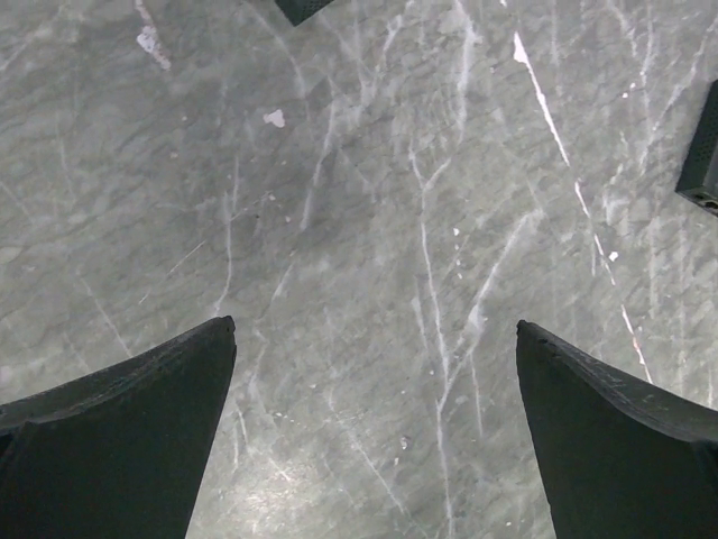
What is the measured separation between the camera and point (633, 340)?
1.157 feet

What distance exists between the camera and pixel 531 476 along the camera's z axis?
1.104 feet

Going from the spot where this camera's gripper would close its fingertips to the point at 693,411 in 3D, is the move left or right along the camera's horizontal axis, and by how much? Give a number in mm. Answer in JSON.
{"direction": "right", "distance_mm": 52}

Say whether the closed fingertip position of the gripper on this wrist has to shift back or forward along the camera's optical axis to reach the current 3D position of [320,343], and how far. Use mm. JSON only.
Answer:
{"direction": "forward", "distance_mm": 158}

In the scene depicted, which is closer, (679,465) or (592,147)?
(679,465)

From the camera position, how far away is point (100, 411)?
0.279 feet

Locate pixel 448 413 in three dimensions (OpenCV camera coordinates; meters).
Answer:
(0.061, 0.098, 0.324)

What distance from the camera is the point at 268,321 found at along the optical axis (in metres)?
0.30

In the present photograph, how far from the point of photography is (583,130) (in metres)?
0.34

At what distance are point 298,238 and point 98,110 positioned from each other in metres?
0.13

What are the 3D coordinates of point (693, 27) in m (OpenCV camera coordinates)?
(0.266, -0.192, 0.363)

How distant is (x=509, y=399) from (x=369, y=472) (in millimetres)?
109

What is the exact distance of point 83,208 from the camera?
281 millimetres

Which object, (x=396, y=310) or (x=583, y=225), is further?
(x=583, y=225)

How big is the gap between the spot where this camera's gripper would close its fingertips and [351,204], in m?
0.17

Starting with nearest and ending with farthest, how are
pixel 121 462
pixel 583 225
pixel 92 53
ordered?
pixel 121 462 → pixel 92 53 → pixel 583 225

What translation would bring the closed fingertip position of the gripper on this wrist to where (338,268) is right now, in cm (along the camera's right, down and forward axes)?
(-1.7, -1.9, 16.0)

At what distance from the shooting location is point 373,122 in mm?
313

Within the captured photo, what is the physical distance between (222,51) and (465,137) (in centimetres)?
16.1

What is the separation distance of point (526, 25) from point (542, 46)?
19 millimetres

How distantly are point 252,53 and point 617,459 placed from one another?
0.965 feet

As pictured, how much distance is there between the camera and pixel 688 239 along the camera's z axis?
0.36m

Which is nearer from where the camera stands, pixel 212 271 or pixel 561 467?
pixel 561 467

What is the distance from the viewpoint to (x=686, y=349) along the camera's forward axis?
0.36 m

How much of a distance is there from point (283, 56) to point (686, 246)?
1.083 feet

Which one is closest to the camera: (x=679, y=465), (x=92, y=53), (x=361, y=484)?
(x=679, y=465)

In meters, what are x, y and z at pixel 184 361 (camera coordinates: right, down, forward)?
(-0.041, 0.022, 0.117)
